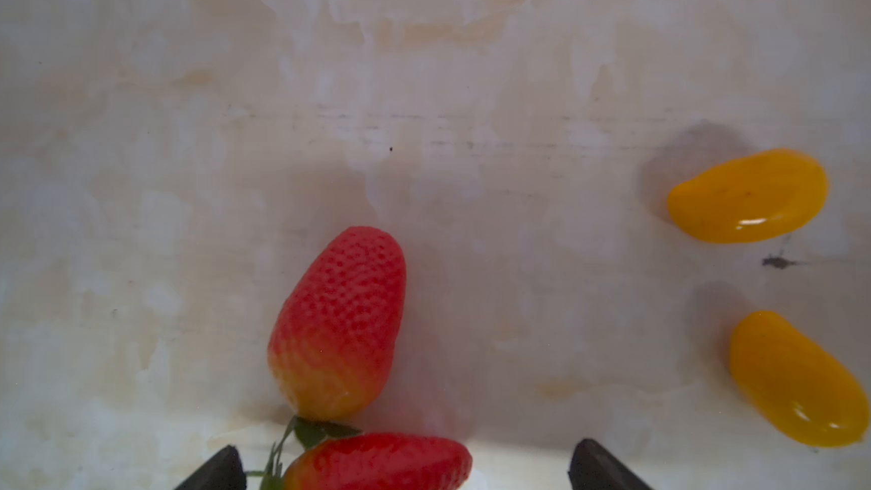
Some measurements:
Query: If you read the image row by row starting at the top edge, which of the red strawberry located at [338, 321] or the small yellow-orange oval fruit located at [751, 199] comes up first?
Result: the small yellow-orange oval fruit
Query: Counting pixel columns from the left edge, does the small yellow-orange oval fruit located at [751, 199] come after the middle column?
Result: yes
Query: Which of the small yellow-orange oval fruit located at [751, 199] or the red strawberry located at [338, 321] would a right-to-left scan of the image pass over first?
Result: the small yellow-orange oval fruit
